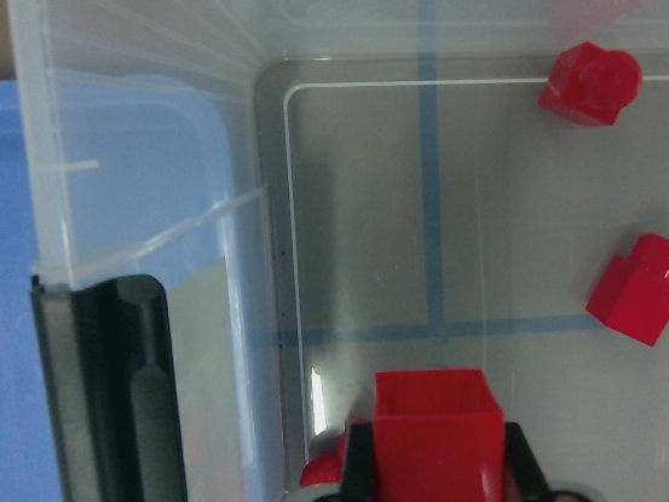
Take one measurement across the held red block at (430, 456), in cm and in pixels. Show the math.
Actual size: about 3.1 cm
Opposite edges: (374, 456), (505, 456)
Apparent size = 505 - 374 = 131 px
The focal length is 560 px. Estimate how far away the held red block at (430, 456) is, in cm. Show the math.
Distance = focal length * actual size / apparent size = 560 * 3.1 / 131 = 13.3 cm
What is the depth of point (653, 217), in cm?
31.7
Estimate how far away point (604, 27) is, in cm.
26.6
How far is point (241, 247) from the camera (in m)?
0.27
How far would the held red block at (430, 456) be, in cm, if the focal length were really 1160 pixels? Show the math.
Distance = focal length * actual size / apparent size = 1160 * 3.1 / 131 = 27.5 cm
